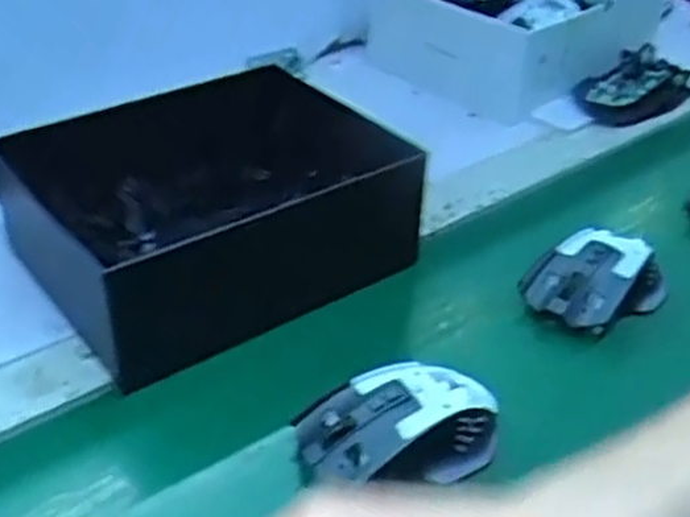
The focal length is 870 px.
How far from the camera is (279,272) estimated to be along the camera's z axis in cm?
54.6

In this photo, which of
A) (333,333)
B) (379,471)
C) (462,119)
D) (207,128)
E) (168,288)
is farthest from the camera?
(462,119)

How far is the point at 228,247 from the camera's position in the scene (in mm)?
499

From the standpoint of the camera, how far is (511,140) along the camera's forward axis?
2.620 ft

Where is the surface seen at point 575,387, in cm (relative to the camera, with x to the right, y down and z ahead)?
(14.8, 8.3, 56.5)

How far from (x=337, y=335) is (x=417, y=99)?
361mm

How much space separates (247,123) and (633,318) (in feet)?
0.992

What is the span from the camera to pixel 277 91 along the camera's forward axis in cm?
63.4

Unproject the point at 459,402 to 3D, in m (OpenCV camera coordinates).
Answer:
(0.060, 0.076, 0.462)

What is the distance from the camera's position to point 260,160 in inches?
26.05

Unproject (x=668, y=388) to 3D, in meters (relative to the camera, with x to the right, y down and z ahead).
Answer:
(0.211, 0.085, 0.576)

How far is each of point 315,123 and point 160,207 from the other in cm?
12.9

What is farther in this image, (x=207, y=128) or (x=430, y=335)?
(x=207, y=128)

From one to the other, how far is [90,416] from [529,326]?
10.63 inches

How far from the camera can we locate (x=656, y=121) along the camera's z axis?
0.804m

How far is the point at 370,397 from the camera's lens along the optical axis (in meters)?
0.457

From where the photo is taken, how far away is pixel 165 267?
472 mm

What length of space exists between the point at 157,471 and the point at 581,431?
10.97 inches

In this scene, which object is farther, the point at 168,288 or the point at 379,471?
the point at 168,288

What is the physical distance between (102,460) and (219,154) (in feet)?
0.863

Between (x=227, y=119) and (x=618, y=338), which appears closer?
(x=618, y=338)

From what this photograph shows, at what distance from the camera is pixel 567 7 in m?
0.786

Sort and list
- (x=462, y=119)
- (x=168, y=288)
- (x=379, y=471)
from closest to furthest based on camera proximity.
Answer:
(x=379, y=471) → (x=168, y=288) → (x=462, y=119)
